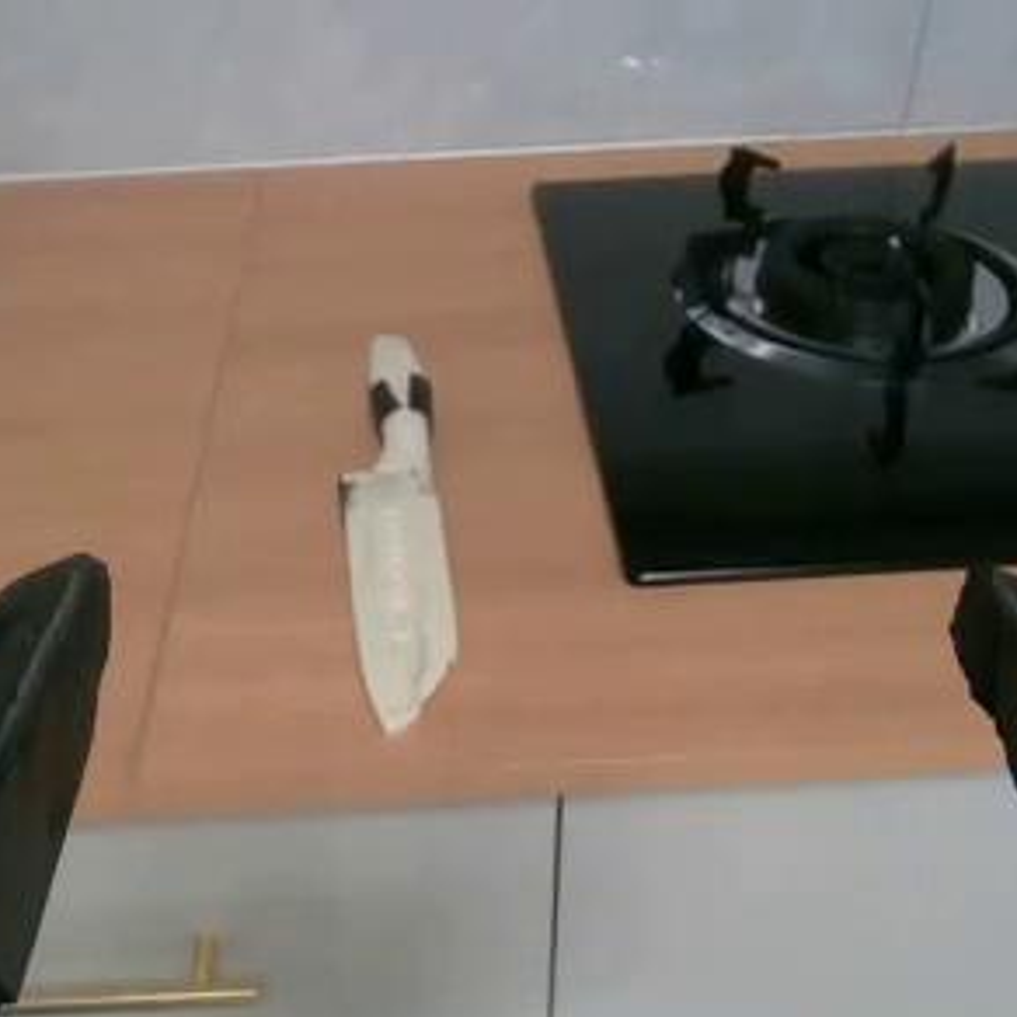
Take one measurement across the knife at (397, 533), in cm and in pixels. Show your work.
True span: about 4.1 cm
Edge pixels: (345, 539), (439, 529)
Span in the image = sqrt((439 - 345)^2 + (539 - 529)^2) = 95 px
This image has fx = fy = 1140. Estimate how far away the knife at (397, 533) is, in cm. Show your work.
Depth = focal length * true span / span in the image = 1140 * 4.1 / 95 = 49.2 cm
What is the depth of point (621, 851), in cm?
48.8
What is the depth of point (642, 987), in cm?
59.8
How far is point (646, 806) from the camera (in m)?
0.46
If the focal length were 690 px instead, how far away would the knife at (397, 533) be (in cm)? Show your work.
Depth = focal length * true span / span in the image = 690 * 4.1 / 95 = 29.8 cm
